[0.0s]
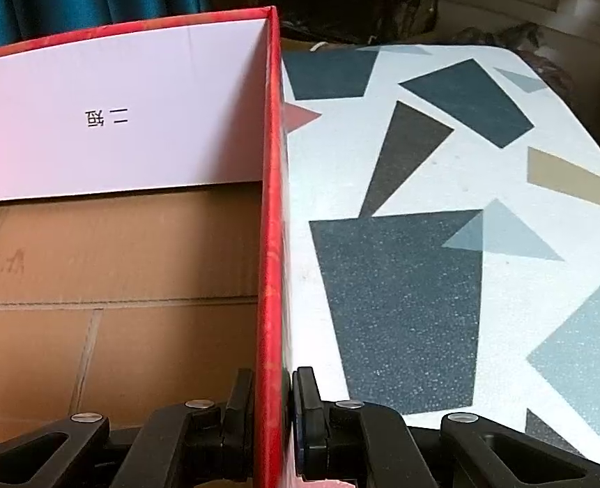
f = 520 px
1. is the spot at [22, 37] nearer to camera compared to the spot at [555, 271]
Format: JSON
{"value": false}
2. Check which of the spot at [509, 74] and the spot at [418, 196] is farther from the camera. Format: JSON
{"value": "spot at [509, 74]"}
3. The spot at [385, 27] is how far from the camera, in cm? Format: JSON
{"value_cm": 87.3}
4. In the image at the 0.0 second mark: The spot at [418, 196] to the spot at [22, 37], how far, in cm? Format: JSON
{"value_cm": 49.5}
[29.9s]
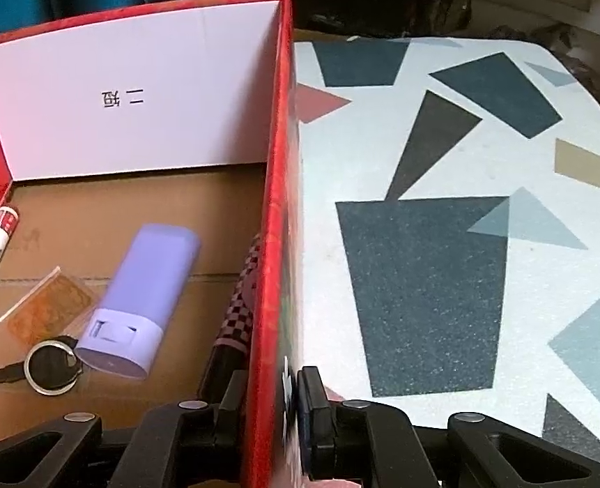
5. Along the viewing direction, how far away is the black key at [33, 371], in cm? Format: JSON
{"value_cm": 24.4}
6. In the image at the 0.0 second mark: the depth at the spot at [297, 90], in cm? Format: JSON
{"value_cm": 47.2}
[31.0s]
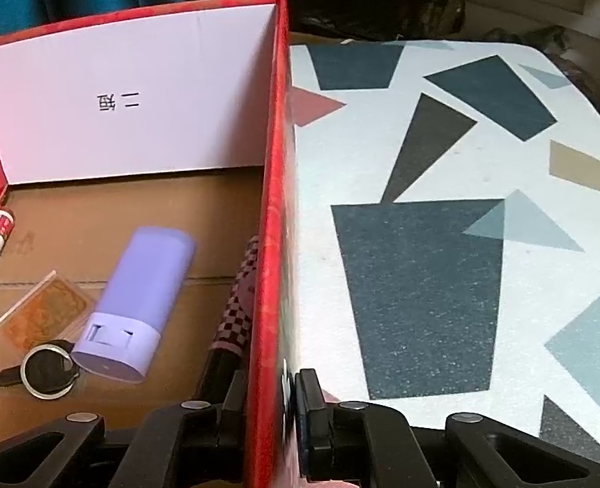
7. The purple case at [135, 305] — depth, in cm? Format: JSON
{"value_cm": 25.2}
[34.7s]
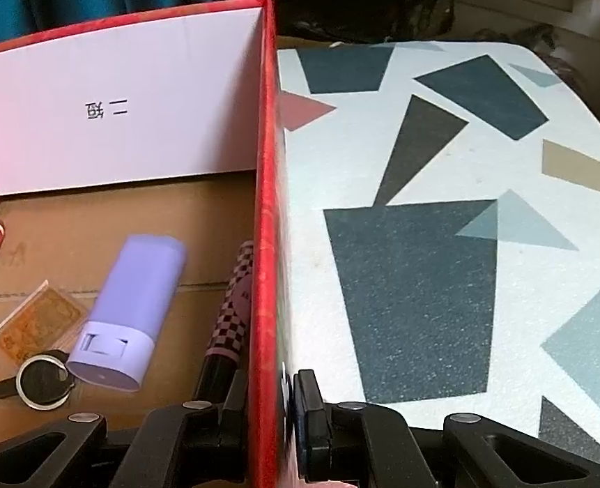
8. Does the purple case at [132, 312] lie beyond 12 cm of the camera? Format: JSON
{"value": true}
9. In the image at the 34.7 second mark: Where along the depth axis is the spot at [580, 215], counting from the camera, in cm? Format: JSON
{"value_cm": 32.9}
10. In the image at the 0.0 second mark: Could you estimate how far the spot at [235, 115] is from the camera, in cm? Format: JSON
{"value_cm": 32.4}
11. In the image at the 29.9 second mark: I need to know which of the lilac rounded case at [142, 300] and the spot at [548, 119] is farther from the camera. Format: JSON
{"value": "spot at [548, 119]"}
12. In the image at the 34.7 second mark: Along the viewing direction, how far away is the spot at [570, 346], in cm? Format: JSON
{"value_cm": 25.4}
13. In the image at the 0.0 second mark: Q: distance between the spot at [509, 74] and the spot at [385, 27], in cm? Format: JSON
{"value_cm": 43.7}
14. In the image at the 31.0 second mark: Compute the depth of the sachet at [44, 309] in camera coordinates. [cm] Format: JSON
{"value_cm": 27.9}
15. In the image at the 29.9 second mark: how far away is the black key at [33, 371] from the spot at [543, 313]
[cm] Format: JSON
{"value_cm": 28.0}
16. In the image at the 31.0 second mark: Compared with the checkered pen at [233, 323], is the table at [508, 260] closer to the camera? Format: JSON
{"value": false}
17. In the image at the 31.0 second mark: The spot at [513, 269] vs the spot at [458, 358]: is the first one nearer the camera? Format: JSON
{"value": false}
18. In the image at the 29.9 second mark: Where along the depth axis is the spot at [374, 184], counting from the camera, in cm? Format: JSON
{"value_cm": 35.2}
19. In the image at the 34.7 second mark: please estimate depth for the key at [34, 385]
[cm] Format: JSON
{"value_cm": 24.0}
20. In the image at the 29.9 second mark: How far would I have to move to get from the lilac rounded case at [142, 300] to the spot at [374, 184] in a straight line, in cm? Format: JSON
{"value_cm": 17.7}
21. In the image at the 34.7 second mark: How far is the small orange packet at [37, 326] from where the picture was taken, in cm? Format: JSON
{"value_cm": 27.2}
